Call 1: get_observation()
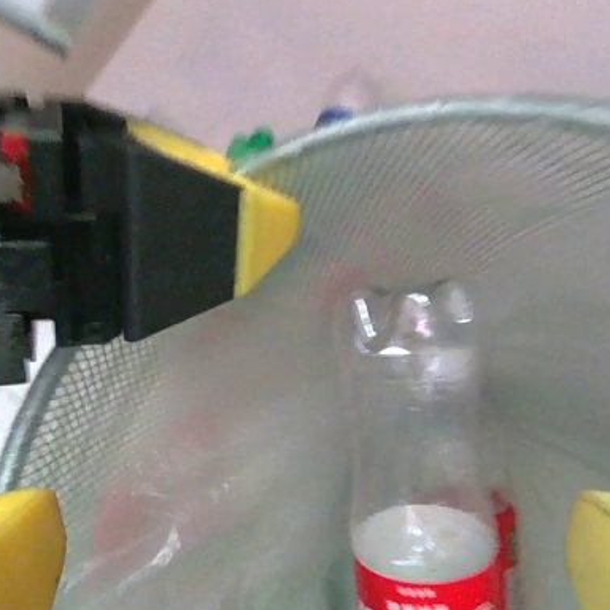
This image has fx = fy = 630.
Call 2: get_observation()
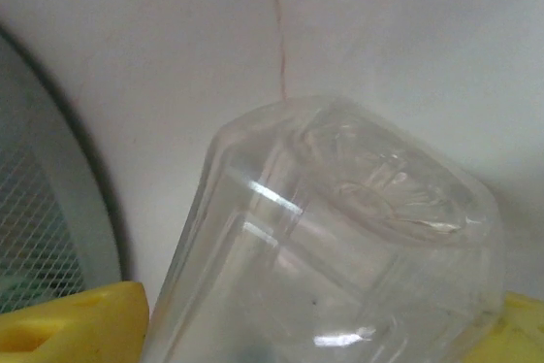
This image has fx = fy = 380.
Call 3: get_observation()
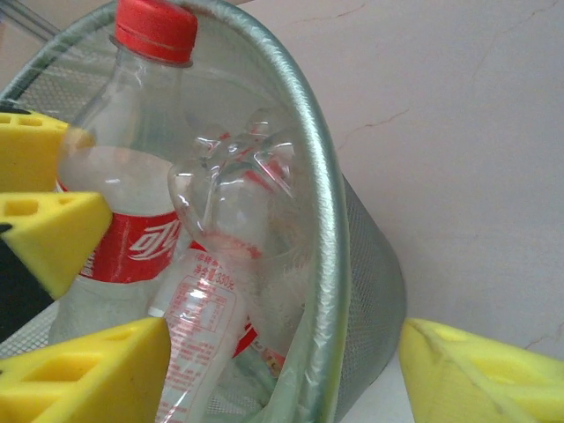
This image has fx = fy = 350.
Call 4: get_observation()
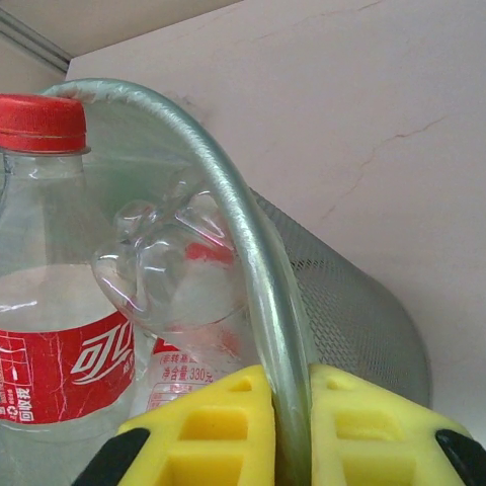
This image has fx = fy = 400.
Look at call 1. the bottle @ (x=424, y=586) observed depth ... 24 centimetres.
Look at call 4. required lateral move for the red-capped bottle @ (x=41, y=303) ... Left.
